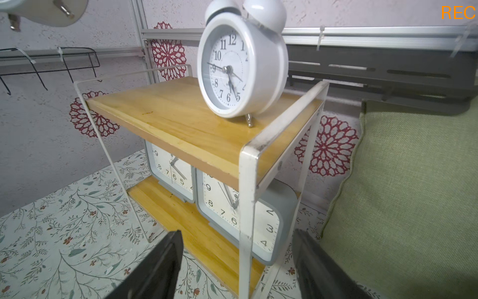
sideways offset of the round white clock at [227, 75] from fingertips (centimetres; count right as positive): -1.1
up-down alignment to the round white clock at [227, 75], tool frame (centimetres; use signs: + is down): -7.3
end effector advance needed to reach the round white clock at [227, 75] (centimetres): 11.2
